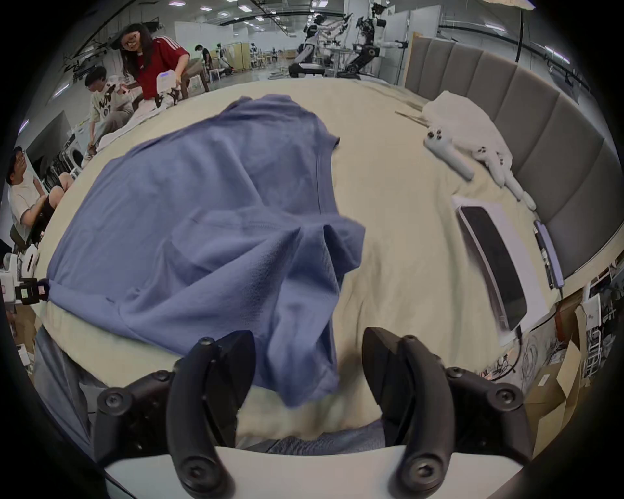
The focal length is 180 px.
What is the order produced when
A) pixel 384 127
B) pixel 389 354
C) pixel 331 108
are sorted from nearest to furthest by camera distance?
pixel 389 354, pixel 384 127, pixel 331 108

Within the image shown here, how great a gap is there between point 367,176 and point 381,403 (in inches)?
9.19

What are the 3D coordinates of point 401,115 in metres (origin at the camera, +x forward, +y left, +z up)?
(0.361, -0.231, 0.349)

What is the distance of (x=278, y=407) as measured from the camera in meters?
0.095

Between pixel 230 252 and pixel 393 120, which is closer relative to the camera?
pixel 230 252

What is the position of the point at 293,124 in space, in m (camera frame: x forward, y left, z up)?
(0.292, 0.035, 0.233)

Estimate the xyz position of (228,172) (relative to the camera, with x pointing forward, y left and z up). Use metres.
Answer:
(0.215, 0.111, 0.102)

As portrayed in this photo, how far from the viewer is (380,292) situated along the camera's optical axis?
14.0 cm

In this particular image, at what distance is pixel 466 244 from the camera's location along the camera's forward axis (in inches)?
6.47

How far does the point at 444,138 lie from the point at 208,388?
1.473 ft

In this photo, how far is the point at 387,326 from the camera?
125 mm

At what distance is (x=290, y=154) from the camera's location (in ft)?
0.769

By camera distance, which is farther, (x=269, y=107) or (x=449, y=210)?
(x=269, y=107)

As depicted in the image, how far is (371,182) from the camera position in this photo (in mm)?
209

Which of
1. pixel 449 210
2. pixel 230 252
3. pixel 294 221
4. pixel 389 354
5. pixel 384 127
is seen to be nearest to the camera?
pixel 389 354

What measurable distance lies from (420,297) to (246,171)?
24.2cm

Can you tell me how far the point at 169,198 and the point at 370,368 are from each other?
29.7 cm

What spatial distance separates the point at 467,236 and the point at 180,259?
0.310 meters

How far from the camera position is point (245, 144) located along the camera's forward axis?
0.839 feet

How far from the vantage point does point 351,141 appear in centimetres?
26.2

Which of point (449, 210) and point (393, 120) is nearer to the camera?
point (449, 210)

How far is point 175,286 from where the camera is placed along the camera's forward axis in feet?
0.446

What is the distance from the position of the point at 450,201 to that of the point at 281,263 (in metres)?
0.233
